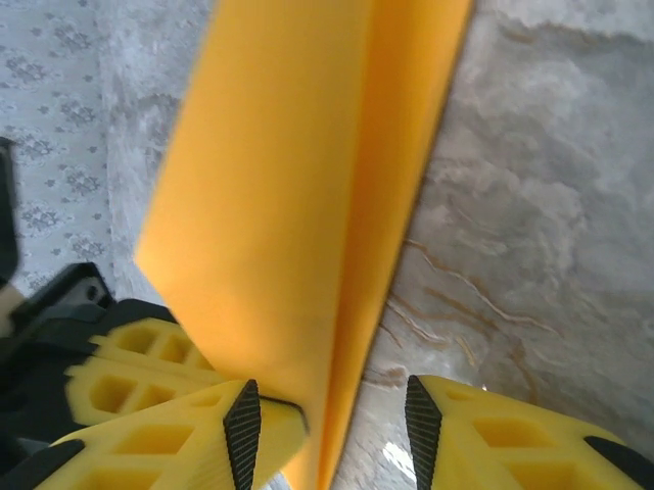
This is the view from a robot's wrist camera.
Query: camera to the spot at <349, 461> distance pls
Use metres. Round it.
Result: Somewhere near 0.14 m.
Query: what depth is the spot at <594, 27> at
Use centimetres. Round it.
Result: It's about 7 cm away.
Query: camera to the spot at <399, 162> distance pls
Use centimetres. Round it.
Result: About 10 cm.
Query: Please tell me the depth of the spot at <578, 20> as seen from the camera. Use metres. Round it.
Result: Approximately 0.07 m.
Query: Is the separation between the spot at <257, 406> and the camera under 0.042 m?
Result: nope
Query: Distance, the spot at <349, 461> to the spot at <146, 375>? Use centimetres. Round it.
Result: 8 cm
